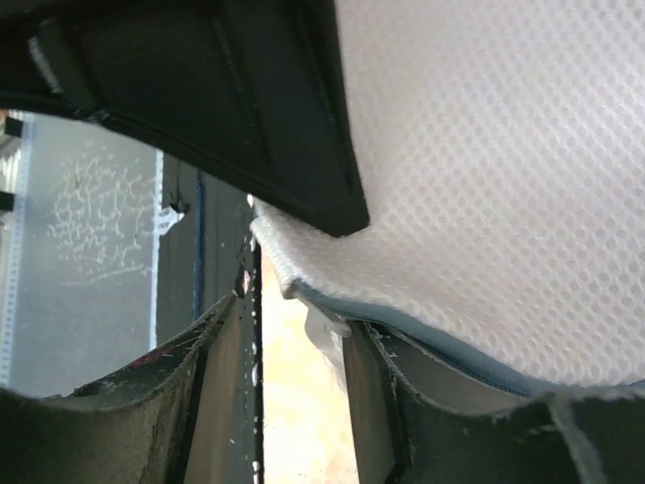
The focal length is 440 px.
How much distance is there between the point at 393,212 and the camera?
136mm

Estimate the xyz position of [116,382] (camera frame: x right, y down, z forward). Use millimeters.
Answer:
(-37, 25, 75)

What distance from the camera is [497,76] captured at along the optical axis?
0.435ft

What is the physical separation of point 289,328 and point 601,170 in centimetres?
20.4

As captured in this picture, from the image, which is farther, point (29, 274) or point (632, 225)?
point (29, 274)

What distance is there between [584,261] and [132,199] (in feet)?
1.301

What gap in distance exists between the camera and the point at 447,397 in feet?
0.230

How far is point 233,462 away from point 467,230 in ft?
0.825

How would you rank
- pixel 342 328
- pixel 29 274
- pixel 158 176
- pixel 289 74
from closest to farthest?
pixel 289 74 < pixel 342 328 < pixel 158 176 < pixel 29 274

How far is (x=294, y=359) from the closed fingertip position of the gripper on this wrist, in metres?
0.142

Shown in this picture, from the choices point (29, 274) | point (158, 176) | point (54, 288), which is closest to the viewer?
point (158, 176)

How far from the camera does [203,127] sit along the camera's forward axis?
0.109 metres

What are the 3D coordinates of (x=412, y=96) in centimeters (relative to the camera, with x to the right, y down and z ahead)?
(2.7, -4.4, 13.2)

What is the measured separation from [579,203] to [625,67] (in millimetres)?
40

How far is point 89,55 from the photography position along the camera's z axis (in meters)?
0.093

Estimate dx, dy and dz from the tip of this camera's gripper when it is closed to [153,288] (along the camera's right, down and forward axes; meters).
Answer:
(-0.138, 0.020, 0.230)

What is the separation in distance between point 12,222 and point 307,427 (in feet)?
1.979

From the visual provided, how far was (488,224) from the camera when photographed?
12.9 centimetres

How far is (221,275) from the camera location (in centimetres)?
33.1

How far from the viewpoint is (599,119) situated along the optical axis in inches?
4.94

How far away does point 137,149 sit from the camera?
42.7 centimetres

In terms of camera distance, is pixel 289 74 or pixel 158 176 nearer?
pixel 289 74

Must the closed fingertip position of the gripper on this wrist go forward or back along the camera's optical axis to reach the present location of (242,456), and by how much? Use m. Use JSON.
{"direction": "forward", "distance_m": 0.145}

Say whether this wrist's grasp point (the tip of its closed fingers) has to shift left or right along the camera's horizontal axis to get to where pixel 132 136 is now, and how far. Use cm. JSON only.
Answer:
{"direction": "left", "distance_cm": 3.3}

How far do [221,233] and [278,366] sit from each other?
11.4cm

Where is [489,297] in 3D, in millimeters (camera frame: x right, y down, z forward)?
(47, 16, 125)
